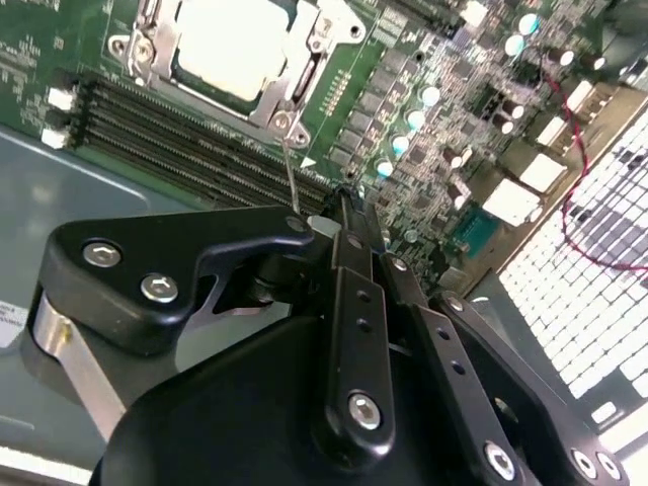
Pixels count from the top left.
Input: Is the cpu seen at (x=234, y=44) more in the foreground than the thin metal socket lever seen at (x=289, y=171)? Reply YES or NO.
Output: YES
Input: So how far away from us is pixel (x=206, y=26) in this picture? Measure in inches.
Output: Estimated at 6.9 in.
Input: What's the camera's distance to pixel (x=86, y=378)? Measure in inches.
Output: That's 2.8 in.
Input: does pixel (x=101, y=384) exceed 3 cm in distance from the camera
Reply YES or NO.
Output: YES
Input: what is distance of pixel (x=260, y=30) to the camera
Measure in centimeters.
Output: That's 17.6 cm.
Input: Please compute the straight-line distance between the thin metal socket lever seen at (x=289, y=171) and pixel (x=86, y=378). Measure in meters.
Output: I get 0.156 m.
